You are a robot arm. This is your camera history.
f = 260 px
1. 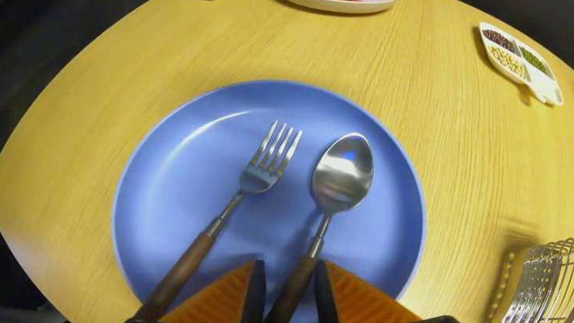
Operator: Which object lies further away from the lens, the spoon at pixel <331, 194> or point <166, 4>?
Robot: point <166, 4>
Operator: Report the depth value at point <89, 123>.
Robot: 0.236 m
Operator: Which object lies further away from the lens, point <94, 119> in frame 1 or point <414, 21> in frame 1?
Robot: point <414, 21> in frame 1
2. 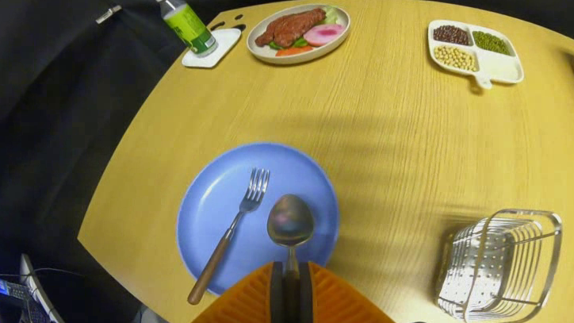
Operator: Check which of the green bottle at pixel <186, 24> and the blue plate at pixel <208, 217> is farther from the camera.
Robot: the green bottle
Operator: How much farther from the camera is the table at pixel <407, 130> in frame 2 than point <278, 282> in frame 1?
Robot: 0.138 m
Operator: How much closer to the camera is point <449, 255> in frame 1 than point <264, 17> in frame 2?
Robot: 0.401 m
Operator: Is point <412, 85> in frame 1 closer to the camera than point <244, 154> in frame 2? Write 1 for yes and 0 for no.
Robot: 1
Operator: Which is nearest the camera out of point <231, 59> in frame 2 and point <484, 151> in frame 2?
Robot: point <484, 151> in frame 2
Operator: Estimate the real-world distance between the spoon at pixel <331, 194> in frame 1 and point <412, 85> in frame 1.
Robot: 0.159 m
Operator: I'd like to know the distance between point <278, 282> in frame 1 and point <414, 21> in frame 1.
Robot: 0.388 m
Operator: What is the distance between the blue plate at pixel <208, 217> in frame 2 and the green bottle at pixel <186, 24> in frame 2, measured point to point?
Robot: 0.440 m
